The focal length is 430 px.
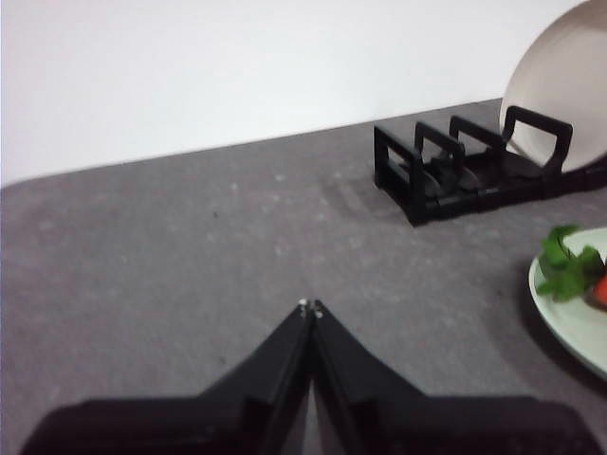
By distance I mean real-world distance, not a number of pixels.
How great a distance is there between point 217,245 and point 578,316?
12.87 inches

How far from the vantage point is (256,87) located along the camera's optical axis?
74.3 centimetres

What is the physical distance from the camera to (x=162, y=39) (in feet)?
2.219

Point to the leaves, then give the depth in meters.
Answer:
[568, 268], 0.310 meters

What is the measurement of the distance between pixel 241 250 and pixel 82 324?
155 millimetres

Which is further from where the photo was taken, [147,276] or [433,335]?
[147,276]

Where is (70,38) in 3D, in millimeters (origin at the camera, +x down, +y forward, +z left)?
(-285, 647, 359)

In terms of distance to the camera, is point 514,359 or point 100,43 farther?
point 100,43

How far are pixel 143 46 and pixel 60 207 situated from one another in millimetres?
280

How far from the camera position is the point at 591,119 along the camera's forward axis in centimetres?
46.6

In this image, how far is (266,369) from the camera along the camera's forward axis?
0.292ft

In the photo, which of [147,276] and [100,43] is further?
[100,43]

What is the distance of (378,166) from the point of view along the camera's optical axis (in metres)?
0.540

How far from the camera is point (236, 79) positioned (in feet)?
2.393

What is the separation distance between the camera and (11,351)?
0.345 m

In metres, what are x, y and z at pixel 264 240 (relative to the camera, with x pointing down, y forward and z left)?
(0.013, 0.458, 0.050)

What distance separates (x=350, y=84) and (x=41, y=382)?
65.6 cm

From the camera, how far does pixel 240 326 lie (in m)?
0.342
